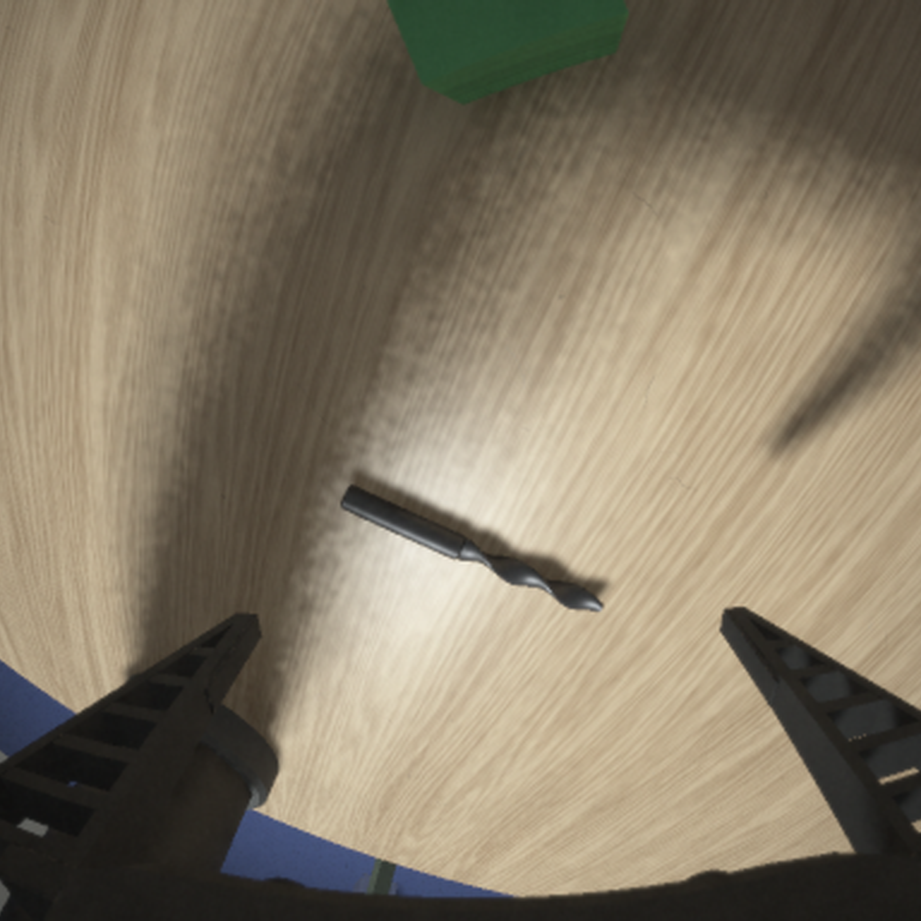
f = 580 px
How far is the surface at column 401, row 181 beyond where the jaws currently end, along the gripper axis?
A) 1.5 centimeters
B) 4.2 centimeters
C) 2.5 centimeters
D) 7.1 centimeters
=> C)
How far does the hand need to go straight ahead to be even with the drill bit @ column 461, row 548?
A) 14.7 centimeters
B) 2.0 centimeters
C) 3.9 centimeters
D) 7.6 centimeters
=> C)
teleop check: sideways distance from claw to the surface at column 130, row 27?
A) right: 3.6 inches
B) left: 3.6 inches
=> B)
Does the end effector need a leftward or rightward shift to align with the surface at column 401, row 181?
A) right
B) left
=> B)
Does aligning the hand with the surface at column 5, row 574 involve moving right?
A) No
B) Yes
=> A)
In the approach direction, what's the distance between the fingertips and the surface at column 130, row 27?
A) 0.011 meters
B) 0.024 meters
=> B)
